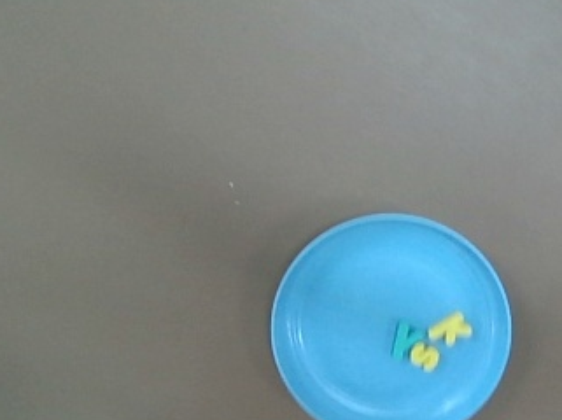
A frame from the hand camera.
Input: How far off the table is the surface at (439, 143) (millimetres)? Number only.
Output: 0
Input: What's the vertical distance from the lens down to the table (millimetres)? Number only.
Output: 562
